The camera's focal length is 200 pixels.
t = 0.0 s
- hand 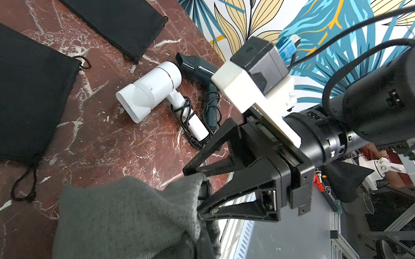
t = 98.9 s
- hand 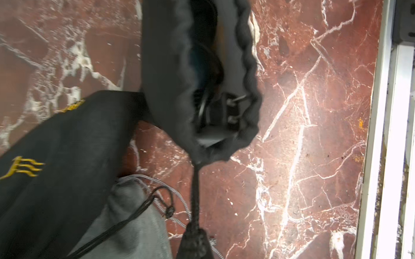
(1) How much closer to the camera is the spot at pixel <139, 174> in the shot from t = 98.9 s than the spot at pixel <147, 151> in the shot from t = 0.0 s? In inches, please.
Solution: 5.9 inches.
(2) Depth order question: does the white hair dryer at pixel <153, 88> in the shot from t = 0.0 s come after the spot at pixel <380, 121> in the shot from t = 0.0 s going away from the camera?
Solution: Yes.
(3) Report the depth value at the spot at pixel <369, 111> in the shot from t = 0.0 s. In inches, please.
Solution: 6.7 inches.
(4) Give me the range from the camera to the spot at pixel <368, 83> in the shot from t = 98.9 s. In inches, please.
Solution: 11.8 inches.
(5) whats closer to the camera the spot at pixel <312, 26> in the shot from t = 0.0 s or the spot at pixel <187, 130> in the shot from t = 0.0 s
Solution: The spot at pixel <187, 130> in the shot from t = 0.0 s.
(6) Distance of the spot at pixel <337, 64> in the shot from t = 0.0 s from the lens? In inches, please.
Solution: 26.5 inches.
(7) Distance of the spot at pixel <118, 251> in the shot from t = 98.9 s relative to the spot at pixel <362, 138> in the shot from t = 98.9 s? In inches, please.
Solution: 13.3 inches.
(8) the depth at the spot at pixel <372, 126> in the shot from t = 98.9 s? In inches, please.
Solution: 11.6 inches.
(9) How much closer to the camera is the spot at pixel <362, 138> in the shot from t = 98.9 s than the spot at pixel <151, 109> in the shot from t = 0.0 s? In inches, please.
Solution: 5.3 inches.
